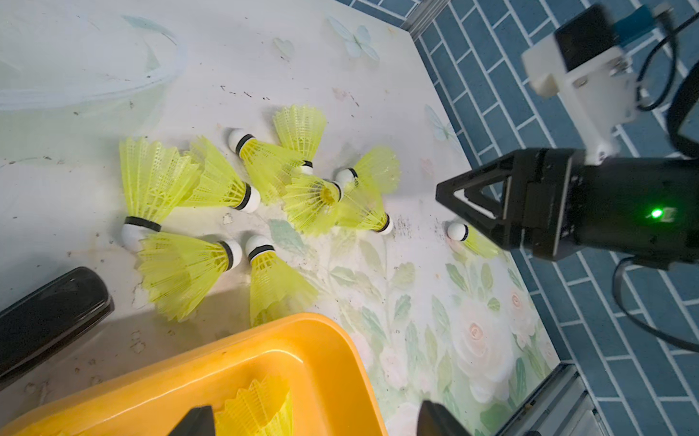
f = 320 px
Query: How far is the point at (188, 126) from me, looking through this camera?
(a) 58 cm
(b) 32 cm
Result: (b) 32 cm
Query: How far into the scene is the point at (399, 130), counting from the camera?
(a) 30 cm
(b) 108 cm
(c) 204 cm
(d) 57 cm
Result: (d) 57 cm
Query: distance from camera to the point at (112, 238)?
(a) 9 cm
(b) 15 cm
(c) 6 cm
(d) 24 cm
Result: (d) 24 cm
Query: How far from the camera would you say the point at (139, 308) is?
(a) 159 cm
(b) 23 cm
(c) 44 cm
(d) 84 cm
Result: (b) 23 cm
Query: In this photo, does the point at (294, 182) lie less than 45 cm from the point the shot was taken from?
(a) Yes
(b) No
Result: (a) Yes
Query: I'd like the distance from the camera to the point at (436, 342).
(a) 10 cm
(b) 42 cm
(c) 16 cm
(d) 26 cm
Result: (b) 42 cm
Query: What's the distance to the point at (244, 170) from the camera position?
(a) 18 cm
(b) 126 cm
(c) 34 cm
(d) 66 cm
Result: (c) 34 cm
